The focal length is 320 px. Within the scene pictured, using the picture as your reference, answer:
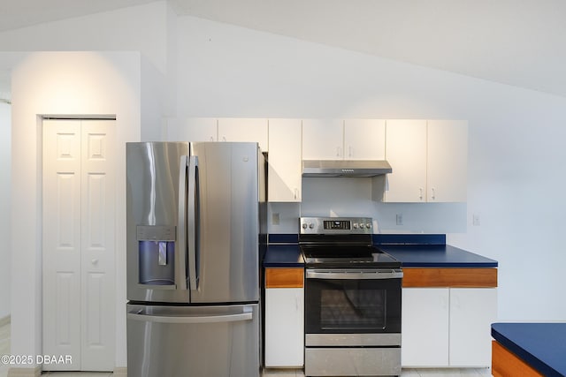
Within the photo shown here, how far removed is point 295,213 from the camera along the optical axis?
313cm

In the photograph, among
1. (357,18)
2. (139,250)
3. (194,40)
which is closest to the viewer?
(139,250)

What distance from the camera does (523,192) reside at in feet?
10.5

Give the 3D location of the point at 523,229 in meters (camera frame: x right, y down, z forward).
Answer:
(2.44, 0.41, 3.21)

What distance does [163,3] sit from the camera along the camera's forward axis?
9.42ft

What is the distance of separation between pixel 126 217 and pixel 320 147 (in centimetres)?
163

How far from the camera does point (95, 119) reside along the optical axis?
245 cm

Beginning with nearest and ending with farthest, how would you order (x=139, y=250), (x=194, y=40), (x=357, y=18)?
(x=139, y=250) < (x=357, y=18) < (x=194, y=40)

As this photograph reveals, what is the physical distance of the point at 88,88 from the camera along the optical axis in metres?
2.38

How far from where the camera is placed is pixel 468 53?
2.76m

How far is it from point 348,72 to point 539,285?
289cm

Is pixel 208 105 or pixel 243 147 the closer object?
pixel 243 147

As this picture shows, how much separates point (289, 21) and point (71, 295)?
9.52ft

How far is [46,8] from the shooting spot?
105 inches

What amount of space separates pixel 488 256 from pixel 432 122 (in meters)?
1.53

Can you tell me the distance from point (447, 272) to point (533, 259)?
152 cm

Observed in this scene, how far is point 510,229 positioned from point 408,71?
6.23 ft

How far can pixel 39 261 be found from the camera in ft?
7.90

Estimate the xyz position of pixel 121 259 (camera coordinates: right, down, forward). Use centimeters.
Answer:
(-121, 53, 238)

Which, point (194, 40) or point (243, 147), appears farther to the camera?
point (194, 40)

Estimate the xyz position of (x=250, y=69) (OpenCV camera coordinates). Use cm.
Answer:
(-32, -118, 314)

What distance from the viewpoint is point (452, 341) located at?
7.91 ft

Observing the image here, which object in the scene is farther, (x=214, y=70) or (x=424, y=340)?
(x=214, y=70)
